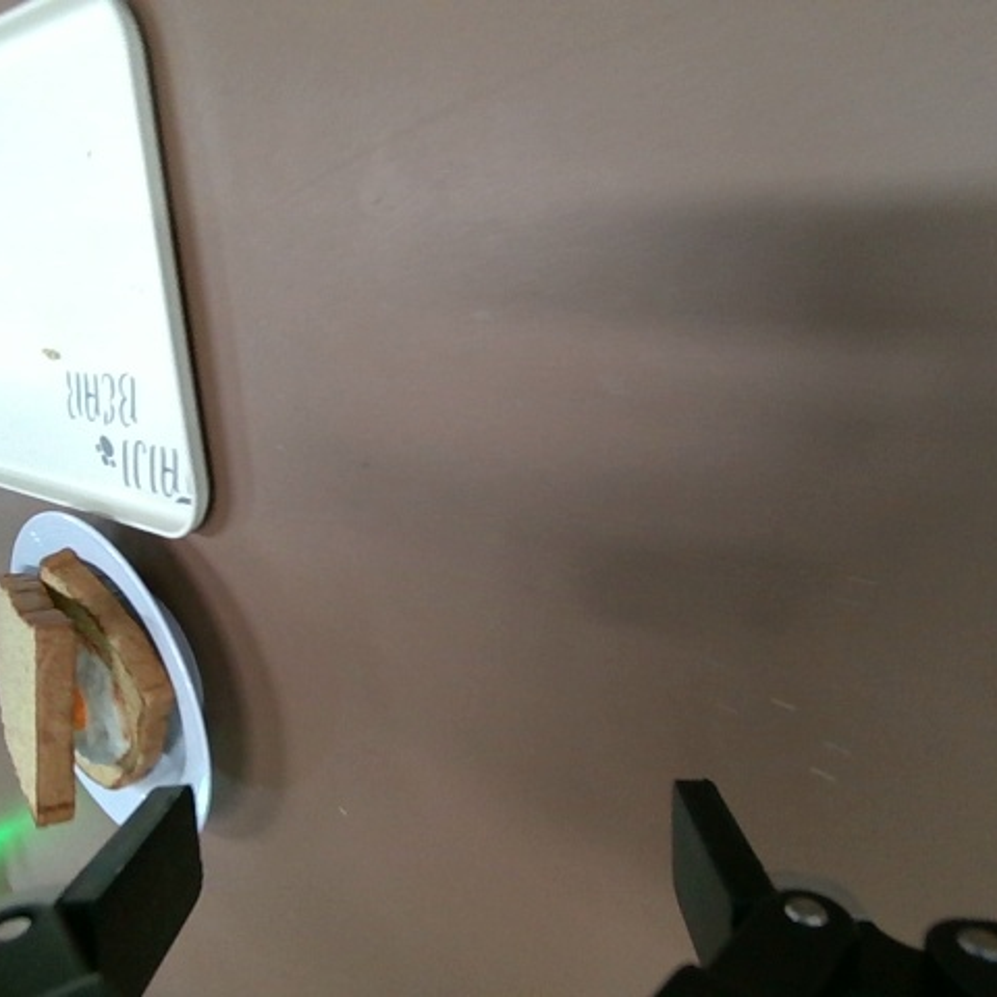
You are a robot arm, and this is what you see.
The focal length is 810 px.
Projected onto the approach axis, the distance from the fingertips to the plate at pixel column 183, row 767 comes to 30 centimetres.
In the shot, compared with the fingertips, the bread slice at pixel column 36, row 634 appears higher.
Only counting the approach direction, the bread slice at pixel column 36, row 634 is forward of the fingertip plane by 25 centimetres.
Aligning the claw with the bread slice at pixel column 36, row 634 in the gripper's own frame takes 22 centimetres to the left and 4 centimetres down.
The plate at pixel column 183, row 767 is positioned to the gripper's left.
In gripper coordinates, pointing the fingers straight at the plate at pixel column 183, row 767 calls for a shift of 17 centimetres to the left and 14 centimetres down.
